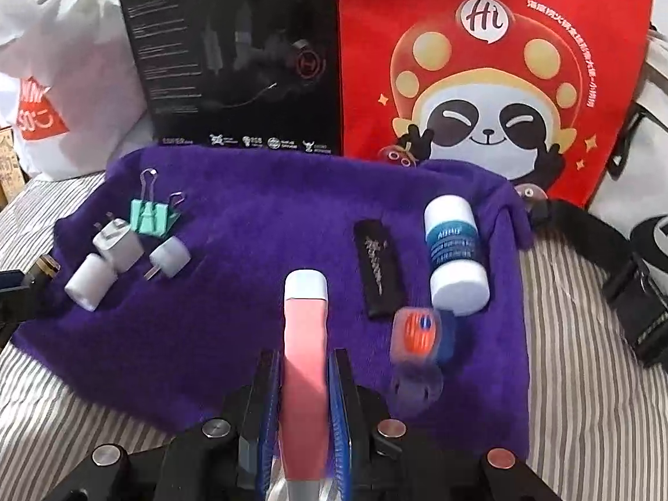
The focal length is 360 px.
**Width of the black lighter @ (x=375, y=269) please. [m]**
0.027 m wide.

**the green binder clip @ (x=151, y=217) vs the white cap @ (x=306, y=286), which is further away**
That would be the green binder clip.

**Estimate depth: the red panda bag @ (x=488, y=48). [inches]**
The depth is 7.2 in.

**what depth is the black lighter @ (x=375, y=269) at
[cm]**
The black lighter @ (x=375, y=269) sits about 22.2 cm away.

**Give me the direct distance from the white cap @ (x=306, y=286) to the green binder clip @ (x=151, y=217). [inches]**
My estimate is 7.5 in.

